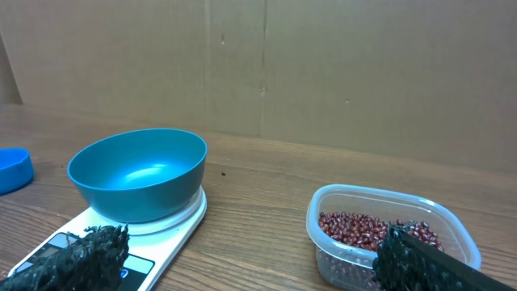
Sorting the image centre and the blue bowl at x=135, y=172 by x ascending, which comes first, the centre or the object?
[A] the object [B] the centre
A
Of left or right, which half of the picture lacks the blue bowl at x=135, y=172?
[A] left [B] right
B
